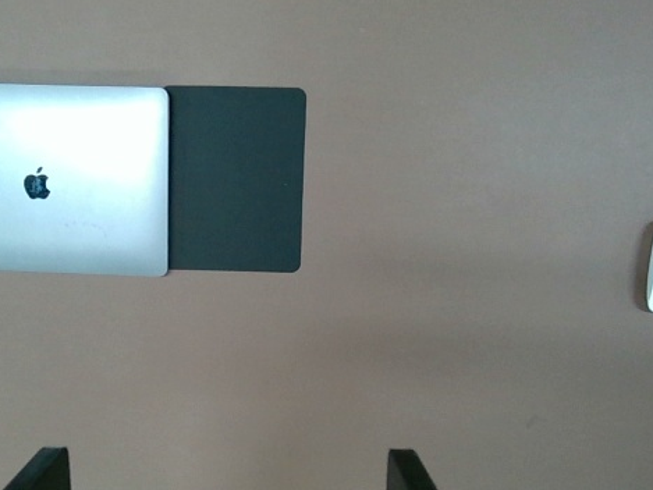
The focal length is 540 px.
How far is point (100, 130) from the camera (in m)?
0.599
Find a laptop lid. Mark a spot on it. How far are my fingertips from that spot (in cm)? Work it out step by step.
Where the fingertips would meet: at (228, 477), depth: about 16.4 cm
Laptop lid: at (32, 177), depth: about 61.2 cm
Forward = object depth - fingertip depth = 61.2 - 16.4 = 44.8 cm
Right of the fingertips: about -25.1 cm
Down from the fingertips: about -17.1 cm
Distance = sqrt(forward^2 + right^2 + down^2) = sqrt(44.8^2 + (-25.1)^2 + (-17.1)^2) = 54.1 cm
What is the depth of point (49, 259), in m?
0.631
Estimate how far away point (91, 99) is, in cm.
59.4
